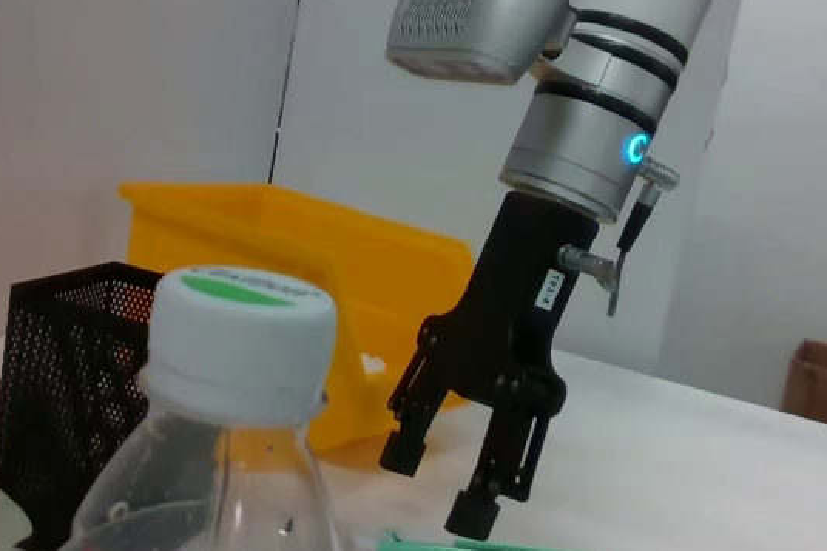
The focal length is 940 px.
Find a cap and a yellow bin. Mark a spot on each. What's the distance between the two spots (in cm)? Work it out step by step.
Cap: pixel (241, 337), depth ≈ 14.2 cm
Yellow bin: pixel (392, 275), depth ≈ 64.8 cm
Difference in the image plane ≈ 5.1 cm
Depth difference = 64.8 - 14.2 = 50.6 cm
Total distance = √(difference in the image plane² + depth difference²) = √(5.1² + 50.6²) = 50.9 cm
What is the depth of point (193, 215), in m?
0.532
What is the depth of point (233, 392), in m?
0.143
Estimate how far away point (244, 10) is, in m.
0.881
